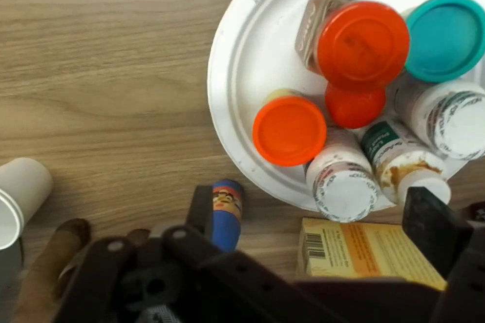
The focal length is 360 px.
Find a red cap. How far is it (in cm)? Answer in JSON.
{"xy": [363, 43], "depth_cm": 16.9}
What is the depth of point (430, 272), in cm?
27.4
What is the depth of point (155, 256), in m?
0.111
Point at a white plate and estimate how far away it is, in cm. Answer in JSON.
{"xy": [254, 63], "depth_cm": 28.0}
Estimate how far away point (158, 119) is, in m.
0.307
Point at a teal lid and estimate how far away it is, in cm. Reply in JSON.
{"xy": [448, 22], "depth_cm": 21.2}
